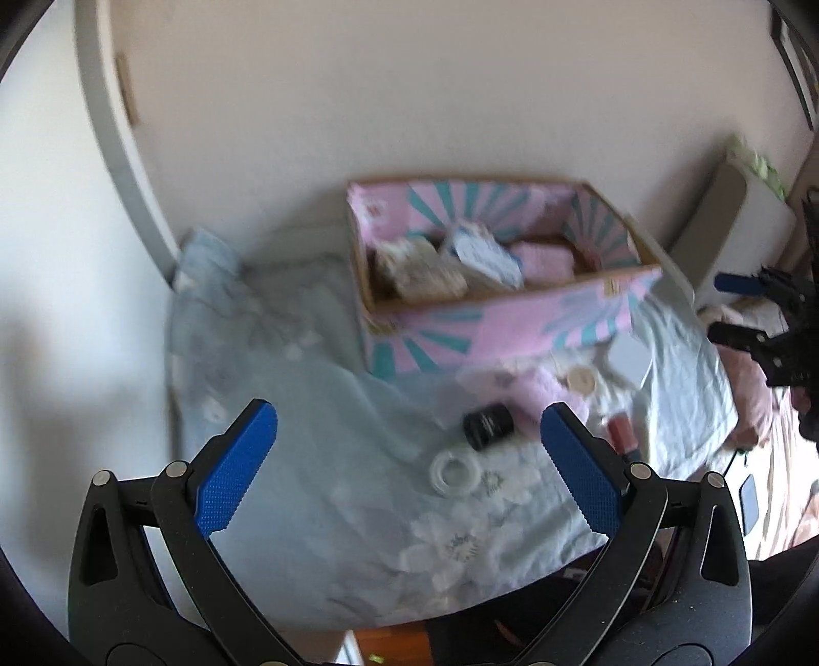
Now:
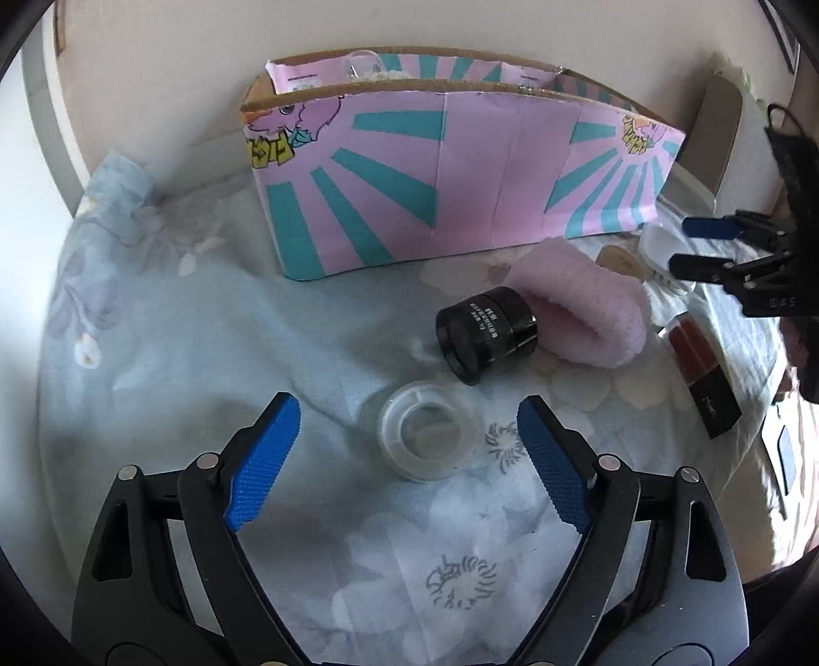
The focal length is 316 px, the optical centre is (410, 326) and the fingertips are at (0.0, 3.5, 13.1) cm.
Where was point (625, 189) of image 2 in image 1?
[603, 315]
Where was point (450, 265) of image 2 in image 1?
[473, 371]
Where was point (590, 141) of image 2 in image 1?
[577, 300]
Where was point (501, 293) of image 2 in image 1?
[498, 407]
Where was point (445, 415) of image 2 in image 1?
[462, 465]
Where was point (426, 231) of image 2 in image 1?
[462, 357]
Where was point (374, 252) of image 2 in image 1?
[429, 367]
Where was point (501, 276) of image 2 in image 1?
[503, 381]
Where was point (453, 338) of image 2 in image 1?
[471, 430]
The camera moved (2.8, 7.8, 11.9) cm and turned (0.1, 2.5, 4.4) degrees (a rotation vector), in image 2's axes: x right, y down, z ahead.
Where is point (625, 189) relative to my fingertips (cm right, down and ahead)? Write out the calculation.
Same point in image 1: (603, 315)
Lens distortion: too large to triangulate
Depth ≈ 18.0 cm
Right of the camera ≈ 16.2 cm
Down from the camera ≈ -10.2 cm
Offset = (right, down, depth) − fingertips = (16.2, -10.2, 18.0) − (0.0, 3.5, 13.1) = (16.2, -13.7, 4.9) cm
Between the fingers? no
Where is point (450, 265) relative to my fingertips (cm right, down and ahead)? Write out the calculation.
Same point in image 1: (473, 371)
Lens distortion: small
With the camera's turn undone = (473, 371) rotated by (-0.1, -2.5, -4.4) degrees = (462, 367)
Parallax in y = 367 − 265 = 102 px
Pixels from centre = 367 − 326 = 41 px
Depth = (focal length × move down − pixels from centre × move ahead) ÷ parallax = (316 × 7.8 − 41 × 11.9) ÷ 102 = (2464.8 − 487.9) ÷ 102 = 1976.9 ÷ 102 = 19.4 cm
Right of the camera = (x − centre x) × depth ÷ focal length = (450 − 410) × 19.4 ÷ 316 = 2.5 cm
Down from the camera = (y − centre y) × depth ÷ focal length = (265 − 326) × 19.4 ÷ 316 = -3.7 cm
Offset = (right, down, depth) − fingertips = (2.5, -3.7, 19.4) − (0.0, 3.5, 13.1) = (2.5, -7.2, 6.3) cm
Between the fingers? no
